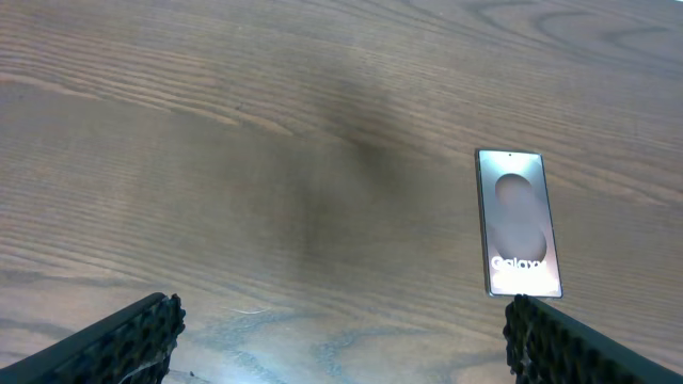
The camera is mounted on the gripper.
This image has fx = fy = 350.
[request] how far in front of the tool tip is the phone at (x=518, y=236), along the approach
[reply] The phone at (x=518, y=236): 9.7 inches.
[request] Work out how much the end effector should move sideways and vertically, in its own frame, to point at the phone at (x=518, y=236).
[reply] Move 7.4 inches to the right and 5.3 inches down.
